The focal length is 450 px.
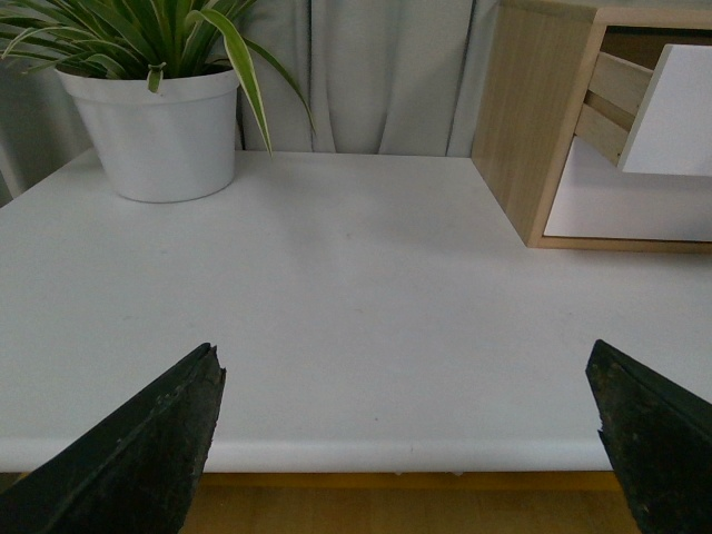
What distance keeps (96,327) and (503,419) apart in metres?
0.292

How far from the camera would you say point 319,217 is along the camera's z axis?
491mm

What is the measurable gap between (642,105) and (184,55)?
40.5 cm

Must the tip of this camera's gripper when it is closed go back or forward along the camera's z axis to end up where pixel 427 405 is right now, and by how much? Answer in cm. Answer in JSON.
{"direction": "forward", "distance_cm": 17.2}

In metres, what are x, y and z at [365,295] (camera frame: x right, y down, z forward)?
(0.008, 0.018, 0.371)

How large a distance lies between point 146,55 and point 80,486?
44.9 cm

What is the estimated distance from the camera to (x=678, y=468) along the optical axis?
2.88 inches

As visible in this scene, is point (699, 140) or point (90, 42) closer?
point (699, 140)

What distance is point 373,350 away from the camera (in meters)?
0.315

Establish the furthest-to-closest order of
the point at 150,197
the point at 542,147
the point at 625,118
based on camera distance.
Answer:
the point at 150,197
the point at 542,147
the point at 625,118

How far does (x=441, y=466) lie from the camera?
9.98 inches

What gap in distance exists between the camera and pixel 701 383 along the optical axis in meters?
0.299

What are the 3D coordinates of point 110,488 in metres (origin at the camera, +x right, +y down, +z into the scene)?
(-0.034, 0.030, 0.062)

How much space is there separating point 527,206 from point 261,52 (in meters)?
0.372

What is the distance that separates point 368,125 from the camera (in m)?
0.630

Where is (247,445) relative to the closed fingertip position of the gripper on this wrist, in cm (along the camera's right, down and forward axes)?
(-7.1, 7.8, 14.7)

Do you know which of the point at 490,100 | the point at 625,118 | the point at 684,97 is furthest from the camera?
the point at 490,100

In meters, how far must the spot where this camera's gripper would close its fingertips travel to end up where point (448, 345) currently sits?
0.230

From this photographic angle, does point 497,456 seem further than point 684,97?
No

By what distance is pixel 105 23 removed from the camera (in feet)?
1.313

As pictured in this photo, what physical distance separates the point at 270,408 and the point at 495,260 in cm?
25.8

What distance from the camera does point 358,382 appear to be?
0.290m

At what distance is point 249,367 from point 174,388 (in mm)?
225

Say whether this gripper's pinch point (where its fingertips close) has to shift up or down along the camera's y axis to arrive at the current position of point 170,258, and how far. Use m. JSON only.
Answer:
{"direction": "up", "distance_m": 0.032}

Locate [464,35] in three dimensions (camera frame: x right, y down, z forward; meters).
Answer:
(0.136, -0.299, 0.552)

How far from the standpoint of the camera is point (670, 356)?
12.65 inches

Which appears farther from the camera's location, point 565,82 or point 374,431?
point 565,82
